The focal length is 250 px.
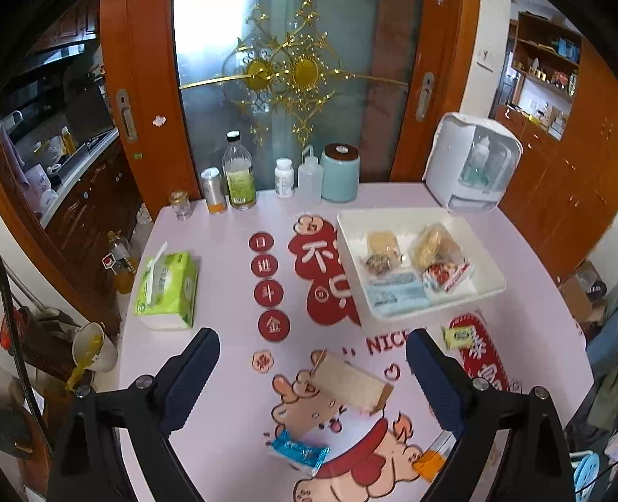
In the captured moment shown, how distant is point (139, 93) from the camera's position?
394mm

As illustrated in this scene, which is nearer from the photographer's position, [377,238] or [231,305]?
[231,305]

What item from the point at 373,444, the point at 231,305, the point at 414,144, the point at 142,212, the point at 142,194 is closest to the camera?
the point at 373,444

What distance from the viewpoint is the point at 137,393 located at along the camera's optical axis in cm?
5.7

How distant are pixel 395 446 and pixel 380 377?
0.12 m

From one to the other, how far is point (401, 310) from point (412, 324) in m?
0.03

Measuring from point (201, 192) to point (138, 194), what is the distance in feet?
4.87

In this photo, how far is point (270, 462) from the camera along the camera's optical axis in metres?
0.25

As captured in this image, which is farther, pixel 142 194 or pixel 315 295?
pixel 142 194

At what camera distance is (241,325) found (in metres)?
0.41

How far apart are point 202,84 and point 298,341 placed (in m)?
0.59

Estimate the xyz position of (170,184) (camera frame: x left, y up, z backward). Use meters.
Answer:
(0.387, 0.190, -0.598)

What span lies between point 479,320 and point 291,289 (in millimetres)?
406

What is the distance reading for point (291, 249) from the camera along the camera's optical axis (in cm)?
52.9

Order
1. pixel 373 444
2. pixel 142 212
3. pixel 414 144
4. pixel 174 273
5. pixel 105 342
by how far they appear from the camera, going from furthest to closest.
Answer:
pixel 142 212
pixel 105 342
pixel 414 144
pixel 174 273
pixel 373 444

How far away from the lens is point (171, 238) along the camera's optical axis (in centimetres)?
53.9

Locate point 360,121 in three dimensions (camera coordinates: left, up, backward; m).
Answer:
(-0.145, 0.368, -0.623)

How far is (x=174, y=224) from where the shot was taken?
1.888 ft

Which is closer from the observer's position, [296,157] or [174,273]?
[174,273]

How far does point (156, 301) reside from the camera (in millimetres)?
348

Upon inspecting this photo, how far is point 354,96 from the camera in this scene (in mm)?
555

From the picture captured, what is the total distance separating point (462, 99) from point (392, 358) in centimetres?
74.9

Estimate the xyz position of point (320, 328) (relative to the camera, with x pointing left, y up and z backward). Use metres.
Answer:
(-0.020, -0.133, -0.408)
